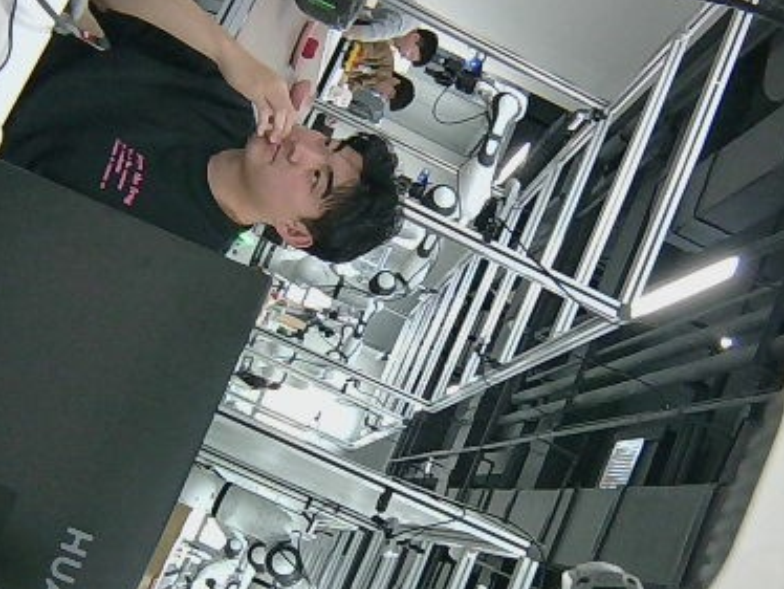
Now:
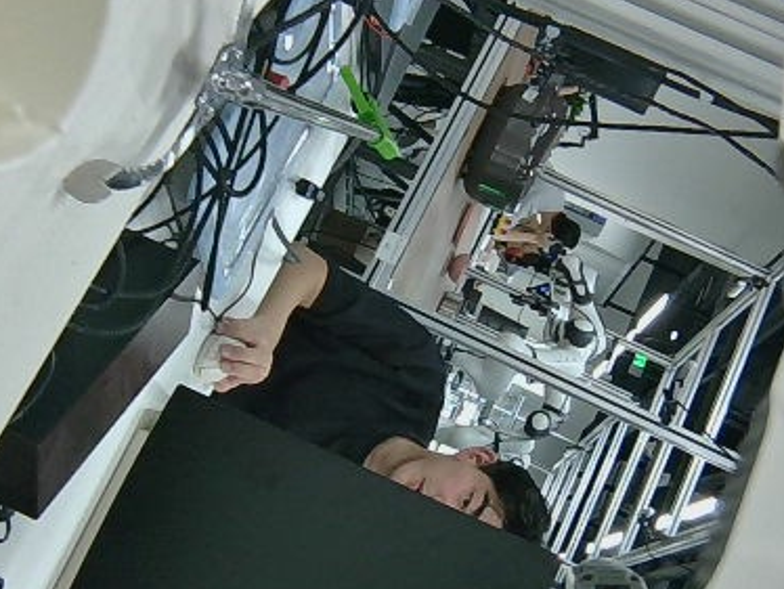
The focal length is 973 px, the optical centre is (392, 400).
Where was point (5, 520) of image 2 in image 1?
out of view
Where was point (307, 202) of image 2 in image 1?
out of view
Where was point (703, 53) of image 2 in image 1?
out of view
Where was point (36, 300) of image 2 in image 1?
out of view
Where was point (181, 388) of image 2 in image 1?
out of view
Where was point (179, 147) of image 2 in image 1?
out of view
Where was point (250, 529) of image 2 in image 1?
out of view
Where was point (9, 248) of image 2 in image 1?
out of view
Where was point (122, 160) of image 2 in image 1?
out of view
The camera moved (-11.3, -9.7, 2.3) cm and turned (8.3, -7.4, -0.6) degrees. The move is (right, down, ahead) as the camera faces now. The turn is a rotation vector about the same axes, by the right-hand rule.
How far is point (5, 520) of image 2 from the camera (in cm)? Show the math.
Match in image 1: out of view, so can't triangulate
Depth: about 75.2 cm
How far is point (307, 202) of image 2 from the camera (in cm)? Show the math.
Match in image 1: out of view, so can't triangulate
Depth: about 128.4 cm
